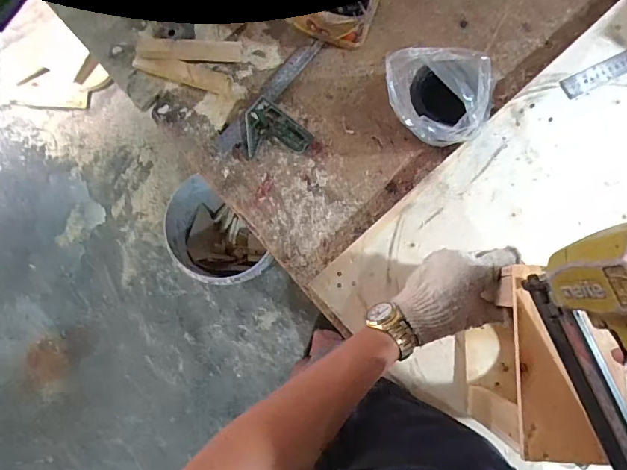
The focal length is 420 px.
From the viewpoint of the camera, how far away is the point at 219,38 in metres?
0.648

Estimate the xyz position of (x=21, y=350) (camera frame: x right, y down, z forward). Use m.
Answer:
(-0.891, 0.352, 1.290)

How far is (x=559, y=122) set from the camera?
1.914 ft

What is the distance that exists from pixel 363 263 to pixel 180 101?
0.365m

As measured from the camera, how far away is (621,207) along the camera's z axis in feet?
1.841

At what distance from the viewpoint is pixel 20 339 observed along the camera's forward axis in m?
1.279

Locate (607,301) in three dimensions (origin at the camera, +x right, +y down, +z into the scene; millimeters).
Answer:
(184, 41, 264)

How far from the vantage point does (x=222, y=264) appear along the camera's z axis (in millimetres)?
1164

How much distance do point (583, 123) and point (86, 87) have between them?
4.468 feet

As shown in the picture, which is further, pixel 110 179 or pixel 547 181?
pixel 110 179

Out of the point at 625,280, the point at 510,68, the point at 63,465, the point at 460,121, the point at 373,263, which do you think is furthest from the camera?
the point at 63,465

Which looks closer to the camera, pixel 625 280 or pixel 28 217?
pixel 625 280

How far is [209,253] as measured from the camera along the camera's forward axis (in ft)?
4.040

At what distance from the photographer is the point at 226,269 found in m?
1.166

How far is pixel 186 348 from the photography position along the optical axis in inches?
51.94

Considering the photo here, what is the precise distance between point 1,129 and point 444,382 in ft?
4.854

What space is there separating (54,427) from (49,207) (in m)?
0.674

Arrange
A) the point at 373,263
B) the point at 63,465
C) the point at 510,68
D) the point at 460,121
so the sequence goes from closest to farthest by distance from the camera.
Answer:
the point at 460,121 < the point at 373,263 < the point at 510,68 < the point at 63,465

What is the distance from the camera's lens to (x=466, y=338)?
54.2cm

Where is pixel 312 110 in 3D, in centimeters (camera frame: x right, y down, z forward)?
(-0.2, -18.5, 62.8)

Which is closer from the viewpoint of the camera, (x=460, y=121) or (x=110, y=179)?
(x=460, y=121)

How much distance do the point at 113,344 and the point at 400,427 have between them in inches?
44.14

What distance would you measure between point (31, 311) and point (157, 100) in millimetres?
1007
